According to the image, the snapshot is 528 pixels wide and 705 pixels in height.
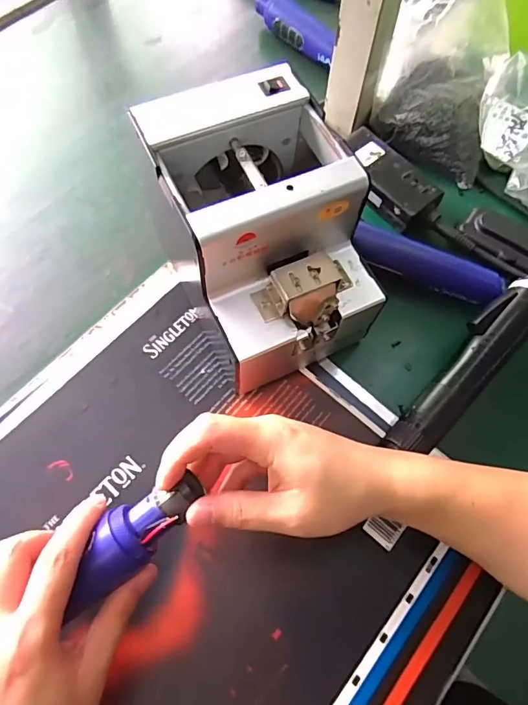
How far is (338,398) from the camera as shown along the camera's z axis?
0.394 metres

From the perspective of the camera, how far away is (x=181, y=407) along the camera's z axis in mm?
384

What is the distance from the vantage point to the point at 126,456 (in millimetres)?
367

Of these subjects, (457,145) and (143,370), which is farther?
(457,145)

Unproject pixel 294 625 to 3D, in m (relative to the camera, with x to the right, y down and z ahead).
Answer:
(0.022, 0.195, 0.329)

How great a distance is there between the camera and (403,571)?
37.4cm

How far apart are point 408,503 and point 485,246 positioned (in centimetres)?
27.7

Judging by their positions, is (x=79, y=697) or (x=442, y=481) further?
(x=442, y=481)

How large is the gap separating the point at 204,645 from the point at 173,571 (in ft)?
0.172

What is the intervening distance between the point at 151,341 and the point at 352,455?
20.5 centimetres

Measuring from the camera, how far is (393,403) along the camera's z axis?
0.396 metres

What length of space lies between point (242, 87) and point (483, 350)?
0.274m

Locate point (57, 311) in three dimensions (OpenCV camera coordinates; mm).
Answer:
(-192, -38, 427)

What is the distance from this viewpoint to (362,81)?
0.449 m

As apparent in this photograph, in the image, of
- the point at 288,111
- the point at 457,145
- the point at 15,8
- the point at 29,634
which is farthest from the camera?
the point at 15,8

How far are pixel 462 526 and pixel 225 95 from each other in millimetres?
337

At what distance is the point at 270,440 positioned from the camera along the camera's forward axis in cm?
27.5

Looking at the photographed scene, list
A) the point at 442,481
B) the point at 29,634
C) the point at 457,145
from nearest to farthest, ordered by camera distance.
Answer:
1. the point at 29,634
2. the point at 442,481
3. the point at 457,145

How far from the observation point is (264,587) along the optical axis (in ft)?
1.102

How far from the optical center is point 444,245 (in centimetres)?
46.9

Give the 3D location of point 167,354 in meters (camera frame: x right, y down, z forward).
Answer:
(-0.084, 0.002, 0.401)

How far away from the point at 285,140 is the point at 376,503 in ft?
0.894

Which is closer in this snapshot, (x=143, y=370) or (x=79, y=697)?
(x=79, y=697)
